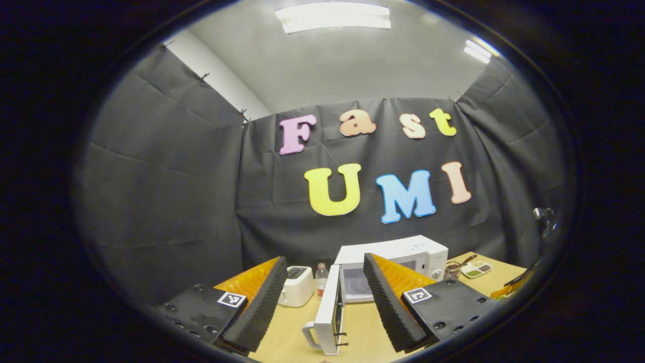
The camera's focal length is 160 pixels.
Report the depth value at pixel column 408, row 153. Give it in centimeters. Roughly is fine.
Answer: 93 centimeters
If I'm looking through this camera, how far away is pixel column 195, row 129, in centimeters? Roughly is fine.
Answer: 68 centimeters
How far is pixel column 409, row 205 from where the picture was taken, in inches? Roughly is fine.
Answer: 33 inches
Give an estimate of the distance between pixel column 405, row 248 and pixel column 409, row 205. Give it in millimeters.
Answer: 364 millimeters
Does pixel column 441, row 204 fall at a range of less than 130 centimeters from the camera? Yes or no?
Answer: yes
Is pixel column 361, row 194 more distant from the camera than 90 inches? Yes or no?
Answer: no
